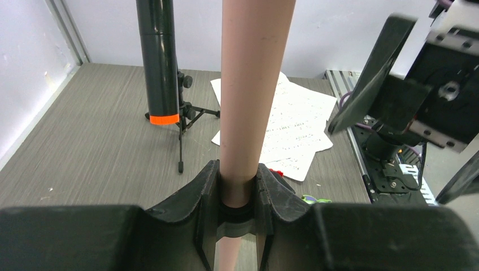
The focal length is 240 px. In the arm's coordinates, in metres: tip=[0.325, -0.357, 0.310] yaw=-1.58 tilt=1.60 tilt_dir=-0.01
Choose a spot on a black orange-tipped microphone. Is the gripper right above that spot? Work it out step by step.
Black orange-tipped microphone: at (159, 68)
Where the gripper would land: below the picture
Gap right in the picture ≈ -0.080 m
Gap up in the picture ≈ 0.136 m
Picture right, in the arm's axes = (cos(yaw), sin(yaw)) = (cos(-1.58), sin(-1.58)) = (-0.009, -1.000)
Picture up, in the arm's axes = (-sin(yaw), cos(yaw)) = (1.000, -0.009)
Move = gap right · picture right + gap up · picture up = -0.080 · (-0.009, -1.000) + 0.136 · (1.000, -0.009) = (0.137, 0.079) m
Goal = tip + move = (0.325, -0.357) + (0.137, 0.079) = (0.462, -0.278) m
Length of the move = √(0.137² + 0.079²) = 0.158 m
Lined up (within 0.02 m)? 0.158 ≥ 0.02, so no
